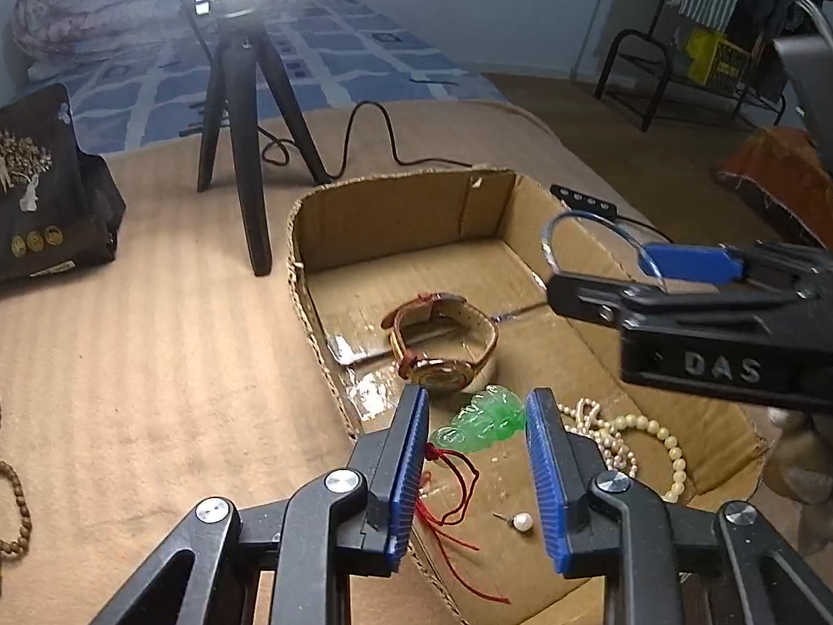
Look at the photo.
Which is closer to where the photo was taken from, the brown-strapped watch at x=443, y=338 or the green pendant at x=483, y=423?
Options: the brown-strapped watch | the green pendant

the green pendant

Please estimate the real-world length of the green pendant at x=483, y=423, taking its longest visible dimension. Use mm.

27 mm

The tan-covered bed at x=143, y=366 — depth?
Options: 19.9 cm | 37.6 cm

19.9 cm

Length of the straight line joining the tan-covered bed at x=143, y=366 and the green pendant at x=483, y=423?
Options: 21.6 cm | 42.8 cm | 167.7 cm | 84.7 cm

21.6 cm

